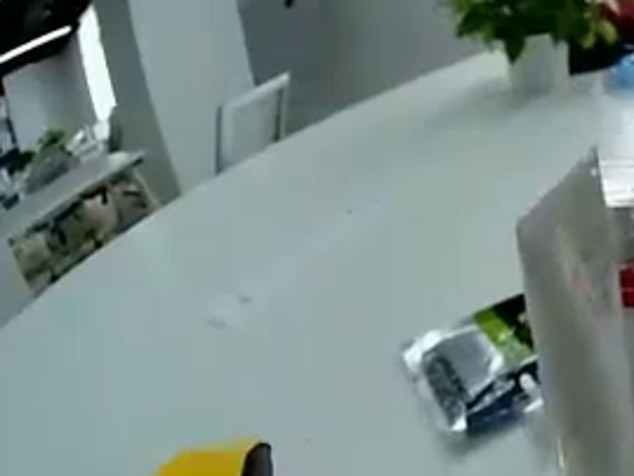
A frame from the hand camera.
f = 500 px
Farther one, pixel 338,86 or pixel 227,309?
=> Of pixel 338,86 and pixel 227,309, the more distant from the viewpoint is pixel 338,86.
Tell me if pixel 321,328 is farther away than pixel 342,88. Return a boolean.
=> false
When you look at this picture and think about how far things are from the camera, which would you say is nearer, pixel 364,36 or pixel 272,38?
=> Of pixel 364,36 and pixel 272,38, the one in front from the camera's view is pixel 364,36.
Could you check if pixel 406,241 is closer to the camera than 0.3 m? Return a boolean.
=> false
